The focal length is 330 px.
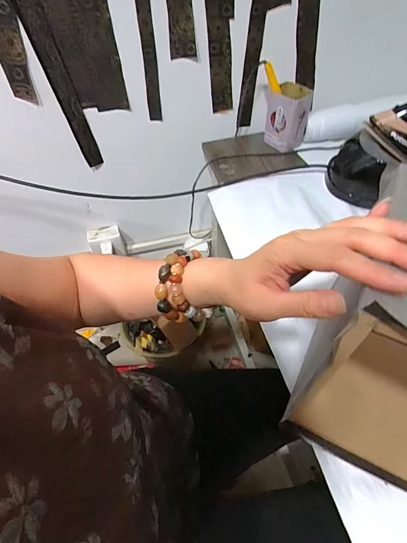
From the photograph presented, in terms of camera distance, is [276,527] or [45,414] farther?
[276,527]

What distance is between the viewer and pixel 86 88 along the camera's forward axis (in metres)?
0.66

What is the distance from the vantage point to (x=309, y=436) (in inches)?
15.34

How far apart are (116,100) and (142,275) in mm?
488

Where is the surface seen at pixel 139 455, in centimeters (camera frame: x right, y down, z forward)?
(-5.4, 15.7, 28.1)

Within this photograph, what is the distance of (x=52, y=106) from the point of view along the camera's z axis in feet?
2.10

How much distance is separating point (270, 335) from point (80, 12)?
1.994 feet

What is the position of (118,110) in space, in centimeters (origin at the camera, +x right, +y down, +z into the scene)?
(-17.6, -33.3, 68.1)

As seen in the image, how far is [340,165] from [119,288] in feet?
1.63

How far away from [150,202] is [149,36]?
0.35 meters

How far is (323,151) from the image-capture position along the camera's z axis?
742 millimetres

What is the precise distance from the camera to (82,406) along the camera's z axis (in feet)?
0.79

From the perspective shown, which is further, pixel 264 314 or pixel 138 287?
pixel 138 287

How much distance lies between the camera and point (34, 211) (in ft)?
2.71

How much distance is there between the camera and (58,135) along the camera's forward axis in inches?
26.63

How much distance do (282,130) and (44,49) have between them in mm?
468

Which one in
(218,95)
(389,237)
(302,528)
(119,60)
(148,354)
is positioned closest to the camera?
(389,237)

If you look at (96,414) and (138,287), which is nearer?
(96,414)

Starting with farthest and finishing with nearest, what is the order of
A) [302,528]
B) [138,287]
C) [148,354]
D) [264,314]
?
[148,354] > [302,528] > [138,287] > [264,314]

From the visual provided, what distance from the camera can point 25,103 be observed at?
24.74 inches

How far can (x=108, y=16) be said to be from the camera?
54.5 cm

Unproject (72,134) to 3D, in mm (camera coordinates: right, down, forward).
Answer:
(-273, -286, 688)

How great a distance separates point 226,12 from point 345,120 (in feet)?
1.06
